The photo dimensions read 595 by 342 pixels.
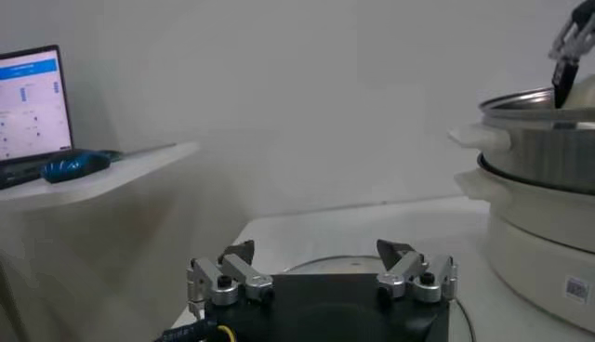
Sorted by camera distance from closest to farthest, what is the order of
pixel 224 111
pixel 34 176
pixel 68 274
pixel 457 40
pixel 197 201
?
pixel 34 176, pixel 457 40, pixel 224 111, pixel 197 201, pixel 68 274

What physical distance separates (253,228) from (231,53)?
0.390 m

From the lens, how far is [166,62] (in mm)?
694

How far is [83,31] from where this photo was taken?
70.4 centimetres

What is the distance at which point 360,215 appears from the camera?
2.168 ft

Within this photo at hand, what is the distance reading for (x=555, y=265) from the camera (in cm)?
29.8

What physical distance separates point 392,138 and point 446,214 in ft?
0.630

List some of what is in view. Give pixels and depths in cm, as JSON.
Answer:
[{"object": "steamer", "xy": [538, 149], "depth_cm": 28.7}, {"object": "laptop", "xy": [33, 102], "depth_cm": 67.1}]

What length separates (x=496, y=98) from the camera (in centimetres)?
42.2

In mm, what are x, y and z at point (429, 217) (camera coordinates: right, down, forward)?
(253, 85, 599)

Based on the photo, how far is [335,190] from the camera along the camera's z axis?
71.4 centimetres

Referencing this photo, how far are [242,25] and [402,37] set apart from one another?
0.335 m

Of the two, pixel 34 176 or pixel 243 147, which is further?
pixel 243 147

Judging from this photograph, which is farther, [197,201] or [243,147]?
[197,201]

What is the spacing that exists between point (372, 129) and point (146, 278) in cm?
73.4

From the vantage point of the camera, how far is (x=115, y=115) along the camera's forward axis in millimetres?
745

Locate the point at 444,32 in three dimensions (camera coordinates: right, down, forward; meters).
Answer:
(0.286, -0.279, 0.601)

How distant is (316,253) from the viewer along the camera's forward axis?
53.5 centimetres
